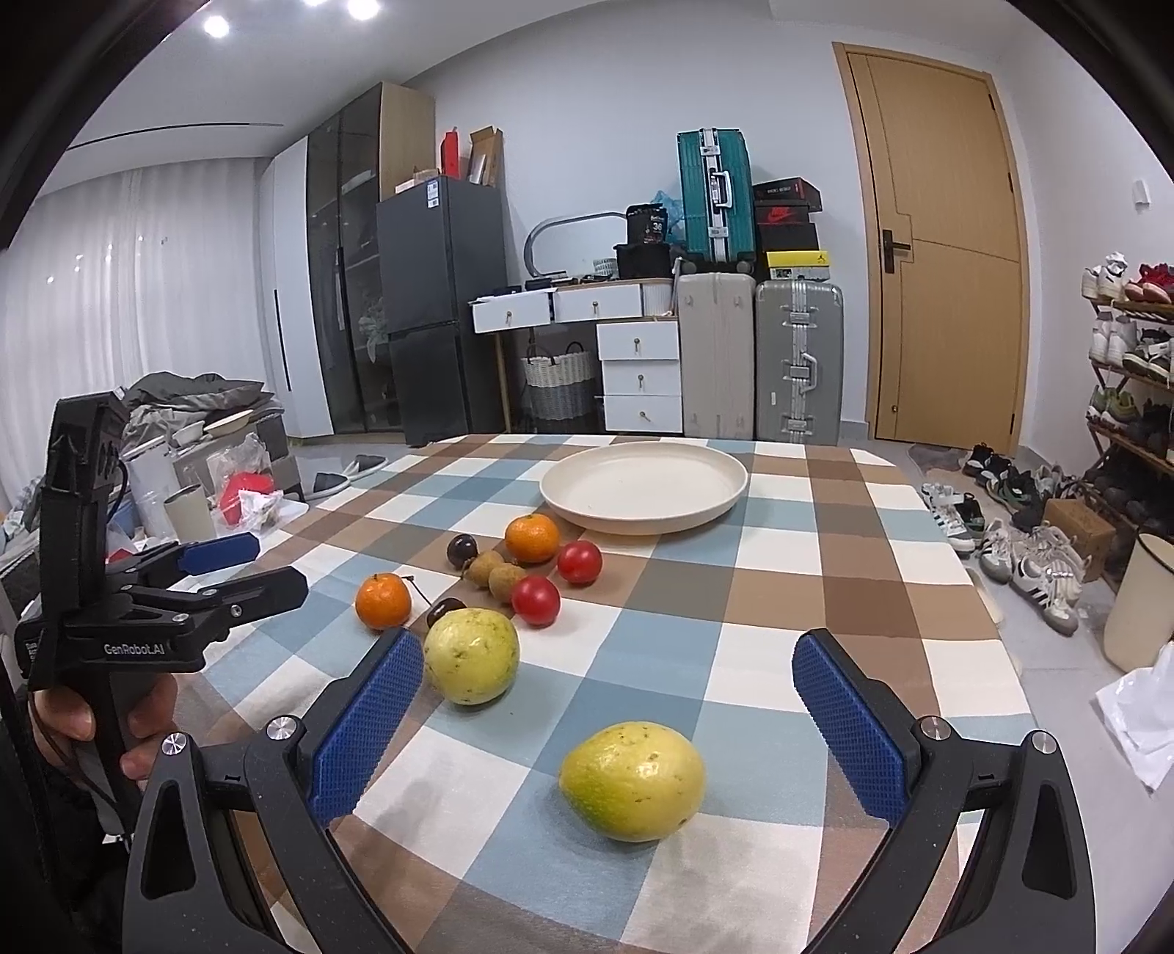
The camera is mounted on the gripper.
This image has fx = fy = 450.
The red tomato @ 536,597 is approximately 3.0 cm in width.
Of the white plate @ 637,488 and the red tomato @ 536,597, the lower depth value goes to the red tomato.
